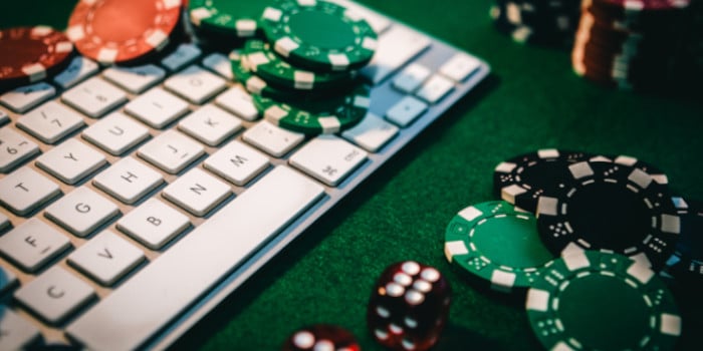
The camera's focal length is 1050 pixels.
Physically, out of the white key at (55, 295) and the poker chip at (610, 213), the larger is the poker chip.
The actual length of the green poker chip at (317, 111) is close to 3.4 centimetres.
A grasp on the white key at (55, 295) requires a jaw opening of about 1.5 centimetres.
